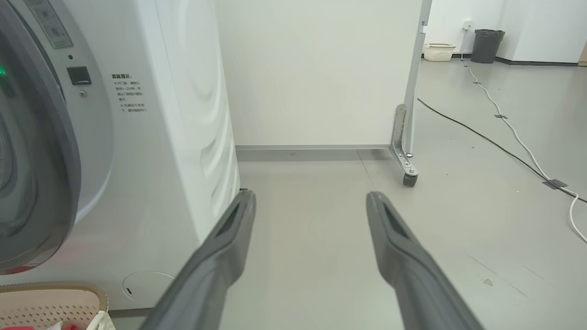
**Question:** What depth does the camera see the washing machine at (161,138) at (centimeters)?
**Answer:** 36.0

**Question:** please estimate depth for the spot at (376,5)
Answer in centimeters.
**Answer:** 81.9

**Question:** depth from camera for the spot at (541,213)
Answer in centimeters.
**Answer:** 82.1

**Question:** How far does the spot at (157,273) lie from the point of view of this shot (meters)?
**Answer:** 0.477

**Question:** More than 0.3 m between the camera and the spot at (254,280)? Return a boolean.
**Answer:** true

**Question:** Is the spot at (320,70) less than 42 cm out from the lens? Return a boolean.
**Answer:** false

